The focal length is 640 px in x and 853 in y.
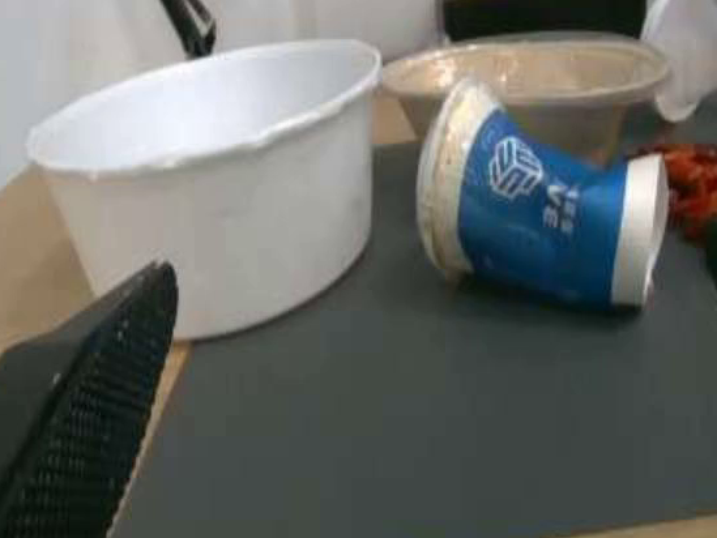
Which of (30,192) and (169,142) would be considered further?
(30,192)

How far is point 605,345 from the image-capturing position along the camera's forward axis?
307mm

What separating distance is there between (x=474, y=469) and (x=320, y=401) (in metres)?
0.086

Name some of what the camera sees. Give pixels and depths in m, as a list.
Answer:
- tipped blue-and-white paper cup (540, 201): 0.308 m
- large white bowl (213, 157): 0.320 m

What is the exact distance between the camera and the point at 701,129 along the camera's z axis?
49.1 centimetres

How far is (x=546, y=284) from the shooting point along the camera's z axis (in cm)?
32.6

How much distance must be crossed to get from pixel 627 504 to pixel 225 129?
38.9cm

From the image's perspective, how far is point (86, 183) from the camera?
336 millimetres

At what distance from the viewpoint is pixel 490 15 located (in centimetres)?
69.2

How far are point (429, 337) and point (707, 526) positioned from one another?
151 millimetres

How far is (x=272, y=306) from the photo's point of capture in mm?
379

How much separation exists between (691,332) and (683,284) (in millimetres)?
37

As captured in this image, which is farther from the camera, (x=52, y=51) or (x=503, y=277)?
(x=52, y=51)

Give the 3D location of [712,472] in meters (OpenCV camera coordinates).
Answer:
(0.132, 0.057, 0.237)

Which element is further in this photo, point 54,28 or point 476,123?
point 54,28

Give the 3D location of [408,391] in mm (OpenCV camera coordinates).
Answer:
(24, 44, 312)

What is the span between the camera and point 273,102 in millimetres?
520

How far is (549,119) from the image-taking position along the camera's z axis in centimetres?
38.6
